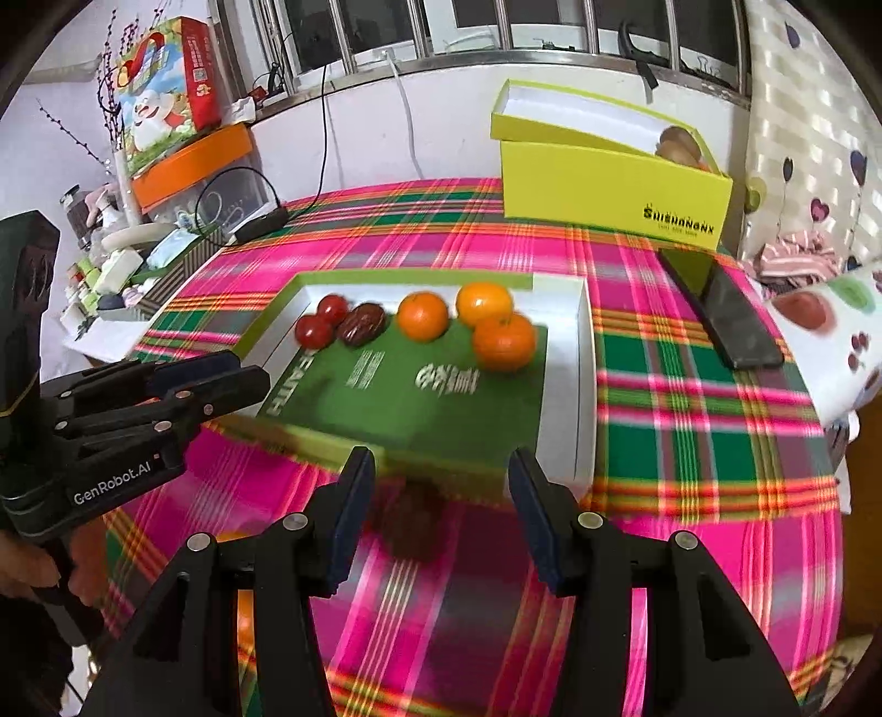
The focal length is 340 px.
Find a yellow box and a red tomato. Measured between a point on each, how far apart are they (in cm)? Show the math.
Yellow box: pixel (561, 172), depth ≈ 30.3 cm
Red tomato: pixel (313, 332), depth ≈ 24.5 cm
Offset across the image ≈ 29.2 cm
Depth offset = 30.3 - 24.5 = 5.8 cm
Straight-line distance = √(offset across the image² + depth offset²) = √(29.2² + 5.8²) = 29.8 cm
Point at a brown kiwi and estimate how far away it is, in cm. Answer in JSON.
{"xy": [675, 133], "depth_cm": 25.3}
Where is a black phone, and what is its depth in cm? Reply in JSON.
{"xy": [699, 269], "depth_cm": 25.0}
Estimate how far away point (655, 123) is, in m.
0.295
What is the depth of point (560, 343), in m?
0.224
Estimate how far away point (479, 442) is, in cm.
18.7
